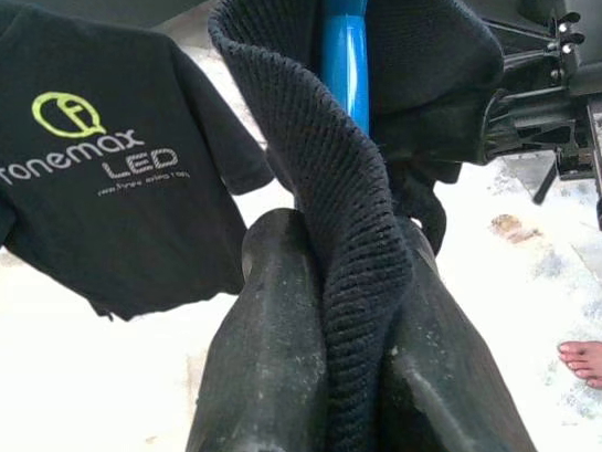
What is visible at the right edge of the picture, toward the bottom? It is part of a person's bare foot.
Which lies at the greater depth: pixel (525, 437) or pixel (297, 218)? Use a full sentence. Depth comparison of pixel (525, 437) and pixel (297, 218): the farther is pixel (297, 218).
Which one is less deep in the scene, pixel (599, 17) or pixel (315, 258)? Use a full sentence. Of pixel (599, 17) and pixel (315, 258), nearest the camera position is pixel (315, 258).
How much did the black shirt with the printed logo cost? The photo doesn't show what the shirt cost, so I can't tell.
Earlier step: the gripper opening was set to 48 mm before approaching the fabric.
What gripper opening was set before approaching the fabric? 48 mm
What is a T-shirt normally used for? It is normally worn as clothing on the upper body.
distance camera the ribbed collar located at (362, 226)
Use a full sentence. Measured from the camera, the ribbed collar located at (362, 226) is 6.1cm away.
